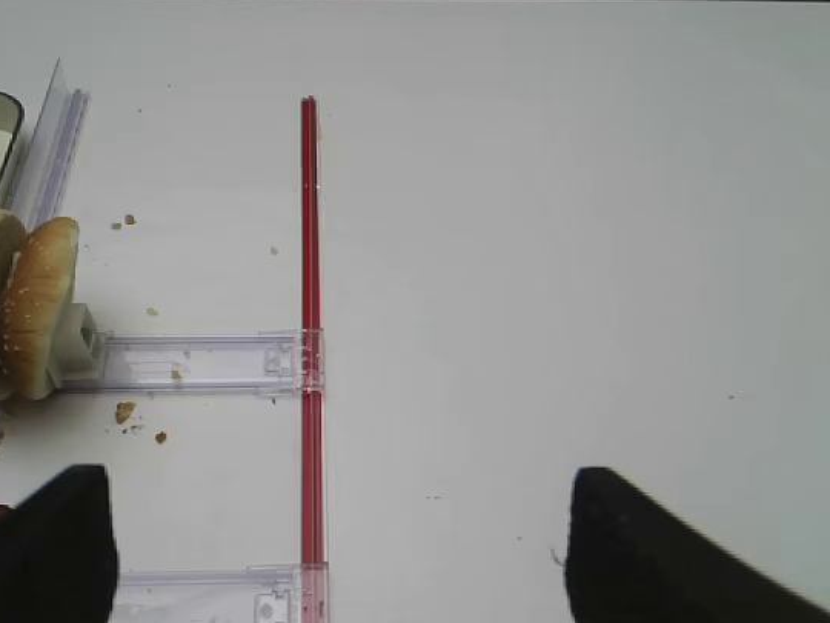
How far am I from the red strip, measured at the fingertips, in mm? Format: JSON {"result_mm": 257}
